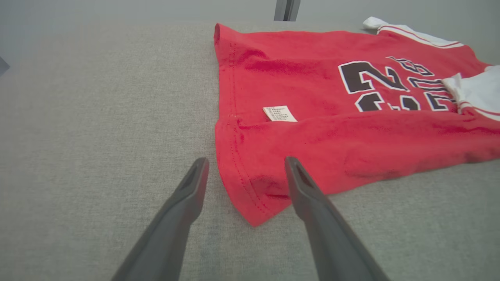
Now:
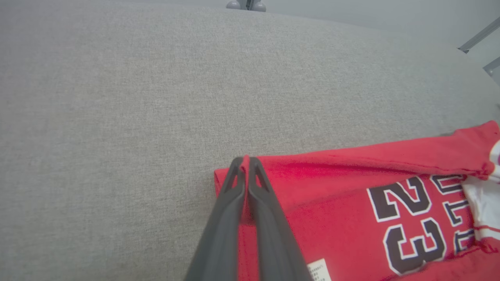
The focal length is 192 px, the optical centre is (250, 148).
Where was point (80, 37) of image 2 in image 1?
[148, 38]
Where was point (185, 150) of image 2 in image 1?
[214, 107]
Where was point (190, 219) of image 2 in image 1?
[211, 155]
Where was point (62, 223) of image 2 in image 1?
[116, 148]
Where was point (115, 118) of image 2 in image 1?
[165, 84]
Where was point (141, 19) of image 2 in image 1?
[192, 27]
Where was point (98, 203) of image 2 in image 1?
[144, 136]
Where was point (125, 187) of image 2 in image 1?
[165, 128]
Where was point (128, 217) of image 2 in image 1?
[164, 148]
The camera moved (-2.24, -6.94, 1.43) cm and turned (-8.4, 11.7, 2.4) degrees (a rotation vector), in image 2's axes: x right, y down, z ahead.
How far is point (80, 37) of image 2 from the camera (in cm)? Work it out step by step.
Same point in image 1: (148, 38)
Lens distortion: too large to triangulate
Depth ≈ 20.1 cm
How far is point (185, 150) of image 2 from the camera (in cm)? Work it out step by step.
Same point in image 1: (214, 107)
Lens distortion: small
Without the rotation = (214, 107) rotated by (8.4, -11.7, -2.4) degrees = (166, 75)
Shift in y = 75 - 150 = -75 px
Pixels from centre = 75 - 148 = -73 px
Depth = (focal length × move down - pixels from centre × move ahead) / shift = (192 × (-6.94) - (-73) × 1.43) / (-75) = (-1332.48 - (-104.39)) / (-75) = -1228.09 / (-75) = 16.4 cm
